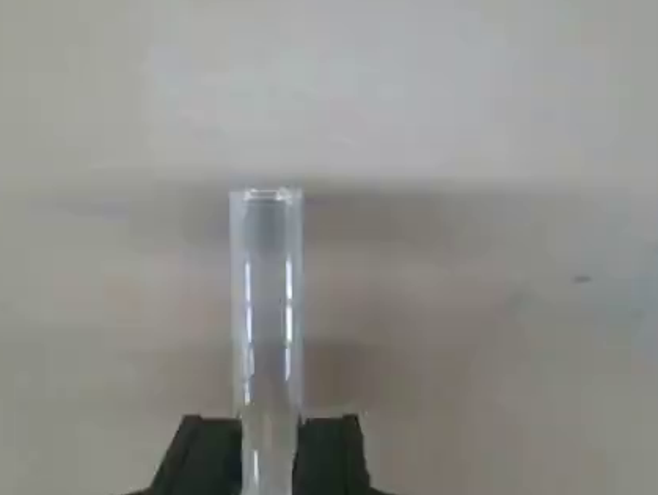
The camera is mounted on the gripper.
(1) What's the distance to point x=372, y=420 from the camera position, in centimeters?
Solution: About 30.0 centimeters
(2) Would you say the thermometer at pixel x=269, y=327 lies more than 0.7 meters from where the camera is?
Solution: No
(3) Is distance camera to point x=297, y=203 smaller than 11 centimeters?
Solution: No
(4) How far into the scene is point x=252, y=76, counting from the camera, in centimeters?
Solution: About 27.5 centimeters
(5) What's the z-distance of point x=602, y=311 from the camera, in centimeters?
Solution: About 29.1 centimeters
